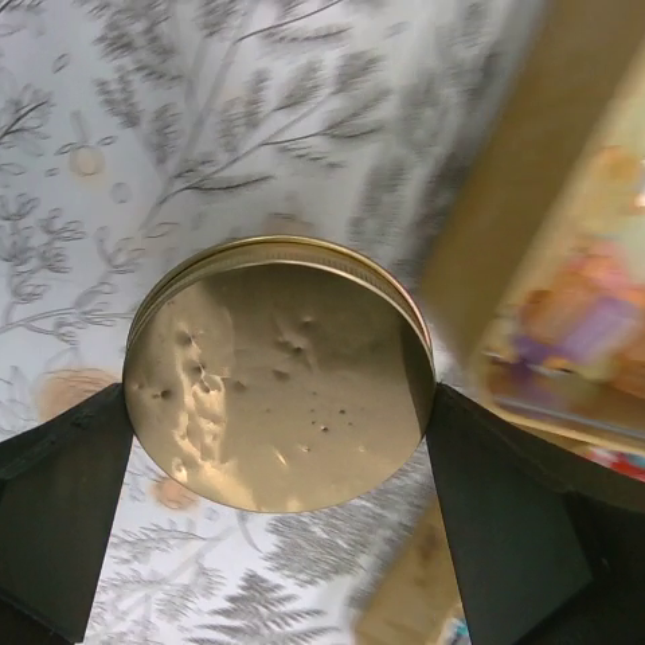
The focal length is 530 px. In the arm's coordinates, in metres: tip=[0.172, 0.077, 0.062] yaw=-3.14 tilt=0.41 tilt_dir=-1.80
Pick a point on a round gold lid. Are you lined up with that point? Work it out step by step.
Round gold lid: at (280, 372)
Spot straight below the gripper: (280, 396)
Gap right in the picture ≈ -0.001 m
Gap up in the picture ≈ 0.015 m
Picture right, in the arm's axes = (cos(yaw), sin(yaw)) = (cos(-3.14), sin(-3.14)) = (-1.000, -0.002)
Picture up, in the arm's axes = (-sin(yaw), cos(yaw)) = (0.002, -1.000)
Move = gap right × picture right + gap up × picture up = -0.001 × (-1.000, -0.002) + 0.015 × (0.002, -1.000) = (0.001, -0.015) m
Target = tip + move = (0.172, 0.077) + (0.001, -0.015) = (0.173, 0.062) m
Length of the move = √(0.001² + (-0.015)²) = 0.015 m
Lined up (within 0.02 m)? 0.015 < 0.02, so yes
